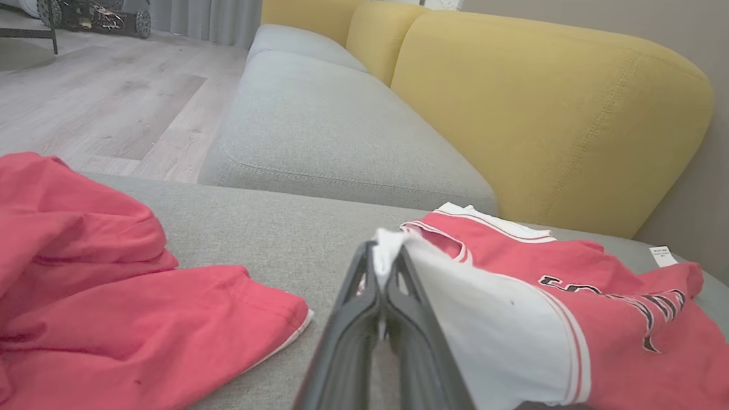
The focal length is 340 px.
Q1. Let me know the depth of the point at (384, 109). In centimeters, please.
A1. 92.8 cm

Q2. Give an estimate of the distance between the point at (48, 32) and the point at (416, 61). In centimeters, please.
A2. 193.4 cm

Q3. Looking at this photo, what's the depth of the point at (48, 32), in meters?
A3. 1.779 m

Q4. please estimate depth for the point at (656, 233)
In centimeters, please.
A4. 70.5 cm

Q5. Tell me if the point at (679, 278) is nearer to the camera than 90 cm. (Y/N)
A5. Y

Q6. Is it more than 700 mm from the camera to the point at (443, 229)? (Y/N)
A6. N

